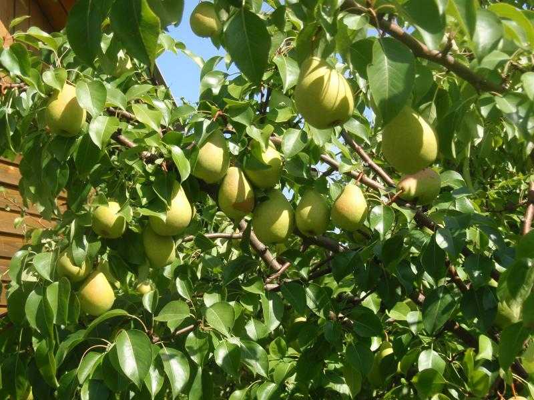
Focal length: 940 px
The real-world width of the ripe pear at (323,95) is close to 6.8 cm.
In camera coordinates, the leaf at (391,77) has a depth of 97.2 cm.
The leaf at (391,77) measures 4.8 cm across.
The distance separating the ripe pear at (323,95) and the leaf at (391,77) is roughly 14.8 cm.
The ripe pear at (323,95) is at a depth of 110.6 cm.
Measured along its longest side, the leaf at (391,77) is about 8.7 cm.
